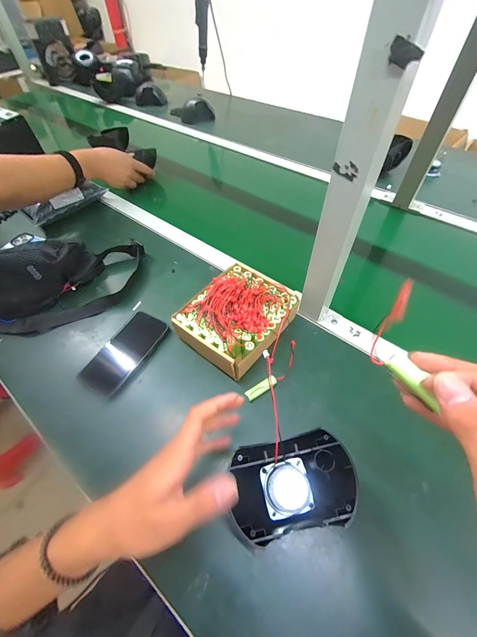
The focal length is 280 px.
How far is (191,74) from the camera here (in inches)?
60.32

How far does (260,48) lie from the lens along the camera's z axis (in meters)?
1.118

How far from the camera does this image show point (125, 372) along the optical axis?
0.429 metres

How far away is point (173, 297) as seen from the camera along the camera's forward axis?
1.750 feet

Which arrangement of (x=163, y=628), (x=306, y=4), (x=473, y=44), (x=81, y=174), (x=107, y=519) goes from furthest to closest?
(x=306, y=4), (x=81, y=174), (x=473, y=44), (x=163, y=628), (x=107, y=519)

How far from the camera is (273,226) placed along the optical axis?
4.979ft

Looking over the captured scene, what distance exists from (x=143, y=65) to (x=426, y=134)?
1.415 meters

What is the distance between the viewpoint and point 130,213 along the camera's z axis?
705 millimetres

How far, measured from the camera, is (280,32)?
1098 millimetres

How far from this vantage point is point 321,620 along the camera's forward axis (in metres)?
0.274

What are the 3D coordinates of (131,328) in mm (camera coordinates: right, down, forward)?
(-181, 16, 474)

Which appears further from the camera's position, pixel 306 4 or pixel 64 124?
pixel 64 124

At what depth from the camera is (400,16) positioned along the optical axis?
20.2cm

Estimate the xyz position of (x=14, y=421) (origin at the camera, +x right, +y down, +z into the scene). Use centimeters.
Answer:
(-94.8, 43.5, 118.2)

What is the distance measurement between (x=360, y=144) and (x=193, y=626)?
0.497 m

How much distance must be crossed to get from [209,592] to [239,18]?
155.7 centimetres

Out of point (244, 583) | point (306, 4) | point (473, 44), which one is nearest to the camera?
point (244, 583)

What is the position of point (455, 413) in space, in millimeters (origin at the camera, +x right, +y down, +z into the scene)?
(131, 57, 168)

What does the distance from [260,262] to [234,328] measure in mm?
1198

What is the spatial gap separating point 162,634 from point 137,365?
0.356 metres

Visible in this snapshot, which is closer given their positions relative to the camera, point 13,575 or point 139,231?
point 13,575

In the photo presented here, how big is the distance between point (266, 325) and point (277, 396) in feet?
0.336
